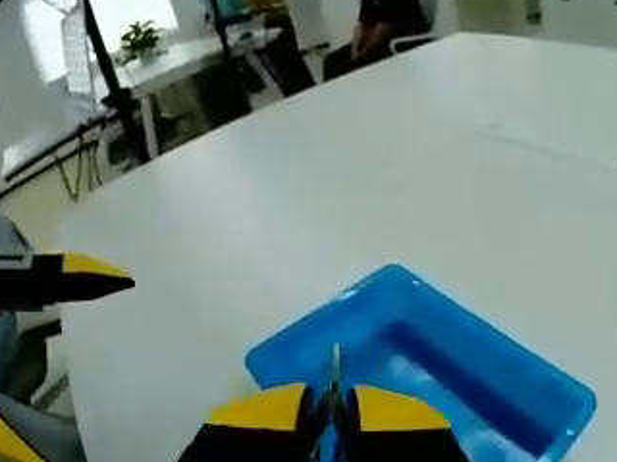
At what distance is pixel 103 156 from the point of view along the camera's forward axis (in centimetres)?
200.1

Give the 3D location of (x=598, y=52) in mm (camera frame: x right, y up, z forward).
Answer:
(672, 395, 700)

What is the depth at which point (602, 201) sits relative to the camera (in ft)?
1.106

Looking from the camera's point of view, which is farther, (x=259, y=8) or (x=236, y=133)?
(x=259, y=8)

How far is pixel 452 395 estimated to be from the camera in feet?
0.771

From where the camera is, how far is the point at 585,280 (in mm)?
273

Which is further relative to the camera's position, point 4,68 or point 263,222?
point 4,68

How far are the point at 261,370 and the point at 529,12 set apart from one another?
3903mm

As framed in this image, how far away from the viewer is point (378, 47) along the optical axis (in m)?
2.025

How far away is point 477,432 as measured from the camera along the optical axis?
0.686ft

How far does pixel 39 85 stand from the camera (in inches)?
124.74

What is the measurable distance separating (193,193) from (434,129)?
35.9 cm

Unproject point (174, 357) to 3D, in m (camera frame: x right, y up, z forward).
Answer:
(-0.114, -0.109, 0.324)

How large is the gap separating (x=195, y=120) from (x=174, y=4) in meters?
1.760

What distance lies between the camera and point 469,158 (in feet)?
1.530

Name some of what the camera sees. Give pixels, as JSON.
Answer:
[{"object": "tweezers", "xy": [332, 376]}]

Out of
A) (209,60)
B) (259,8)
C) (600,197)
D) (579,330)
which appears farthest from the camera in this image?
(209,60)

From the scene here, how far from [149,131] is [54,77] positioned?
231.8 centimetres
